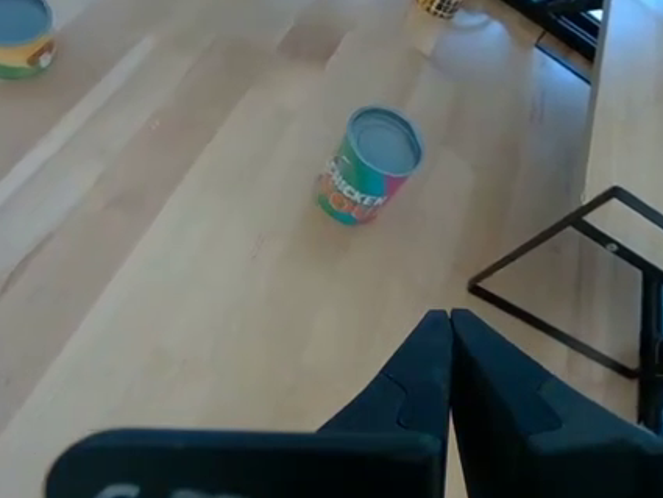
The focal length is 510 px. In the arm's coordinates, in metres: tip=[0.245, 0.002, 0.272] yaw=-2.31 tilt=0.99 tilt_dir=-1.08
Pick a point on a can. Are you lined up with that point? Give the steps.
Can: pixel (373, 161)
Going straight down, the gripper lands at: (216, 478)
Offset right in the picture ≈ 0.060 m
Offset up in the picture ≈ 0.212 m
Picture right, in the arm's axes = (cos(yaw), sin(yaw)) = (cos(-2.31), sin(-2.31)) = (-0.674, -0.739)
Picture up, in the arm's axes = (-sin(yaw), cos(yaw)) = (0.739, -0.674)
Move = offset right * picture right + offset up * picture up = 0.060 * (-0.674, -0.739) + 0.212 * (0.739, -0.674) = (0.116, -0.187) m
New position = tip + move = (0.245, 0.002) + (0.116, -0.187) = (0.361, -0.185) m
Length of the move = sqrt(0.116^2 + (-0.187)^2) = 0.220 m
Lined up (within 0.02 m)? 0.220 >= 0.02, so no
